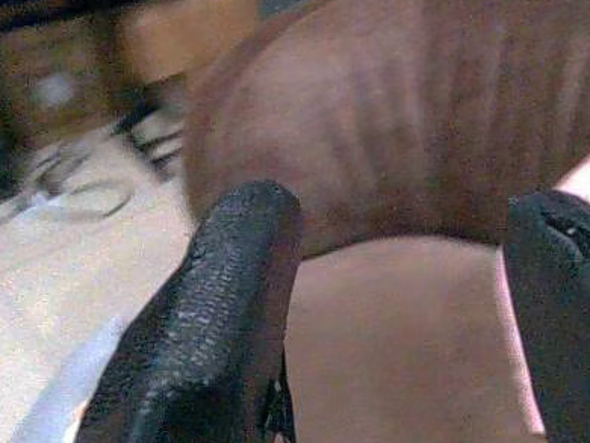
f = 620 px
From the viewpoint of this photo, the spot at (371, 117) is 77.5 cm away.
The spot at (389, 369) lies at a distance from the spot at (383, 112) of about 33.2 cm.
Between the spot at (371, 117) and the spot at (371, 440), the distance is 40.0 cm.
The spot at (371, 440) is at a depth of 53.6 cm.
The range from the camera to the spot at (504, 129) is 72.3 cm.
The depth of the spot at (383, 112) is 77.4 cm.
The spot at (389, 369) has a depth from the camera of 59.9 cm.
